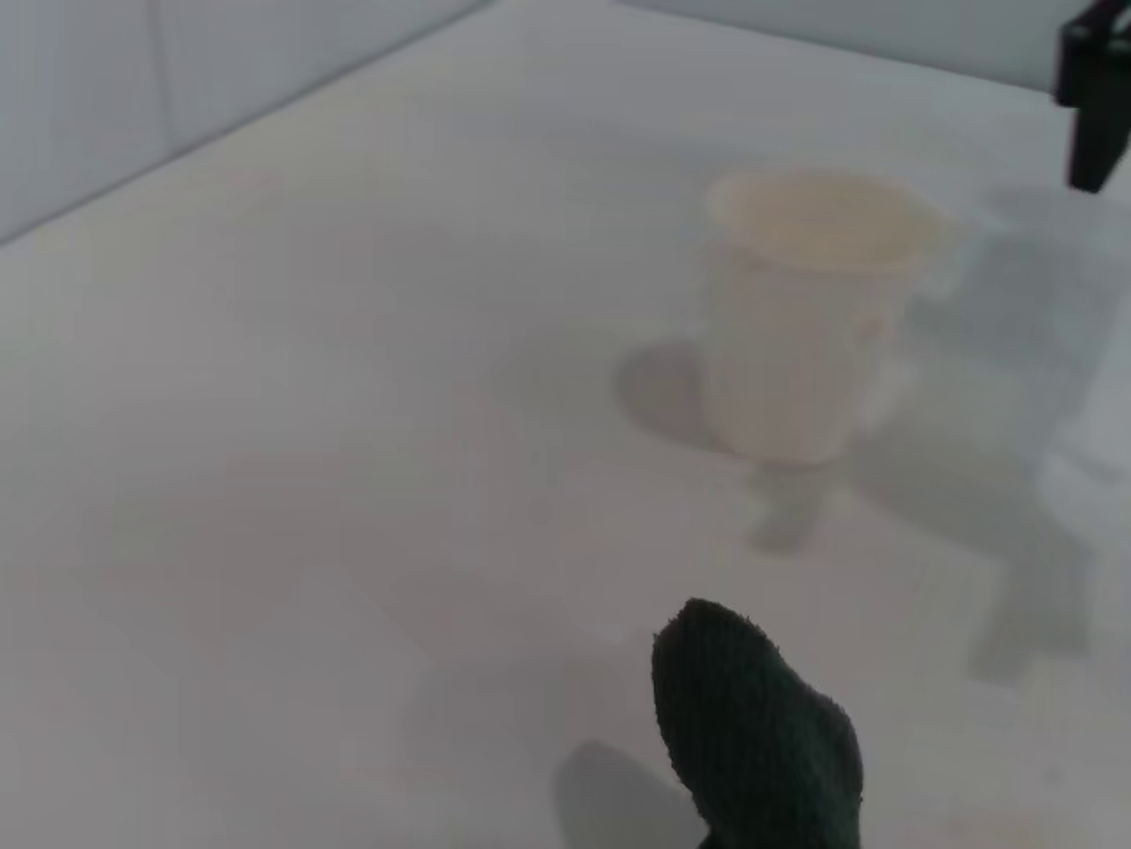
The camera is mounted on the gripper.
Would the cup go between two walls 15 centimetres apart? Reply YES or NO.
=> YES.
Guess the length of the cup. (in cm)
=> 9.4 centimetres.
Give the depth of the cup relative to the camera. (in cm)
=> 31.4 centimetres.
